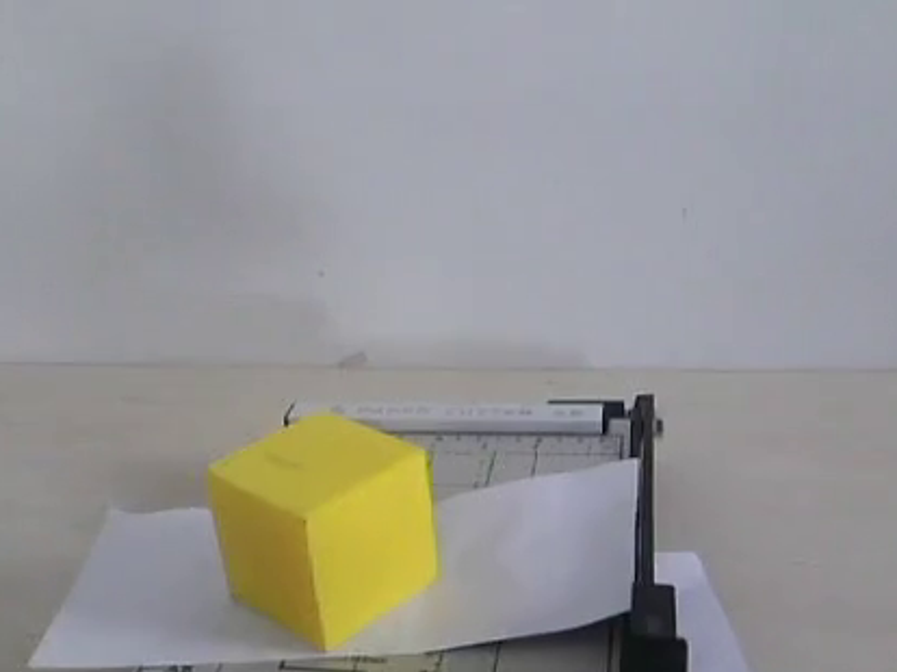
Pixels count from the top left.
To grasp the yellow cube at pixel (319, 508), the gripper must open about 3.6 inches.
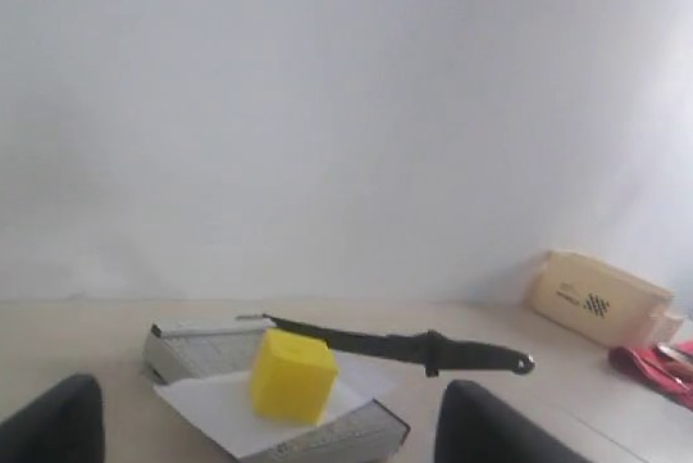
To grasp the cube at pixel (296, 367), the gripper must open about 2.9 inches.
